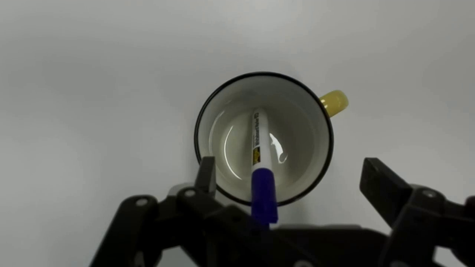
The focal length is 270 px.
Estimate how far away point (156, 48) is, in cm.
29.5
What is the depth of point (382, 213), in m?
0.14
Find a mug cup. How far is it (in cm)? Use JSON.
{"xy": [299, 111], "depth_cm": 20.9}
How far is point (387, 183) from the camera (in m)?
0.13
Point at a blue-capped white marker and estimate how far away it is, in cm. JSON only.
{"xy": [262, 183], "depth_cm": 16.9}
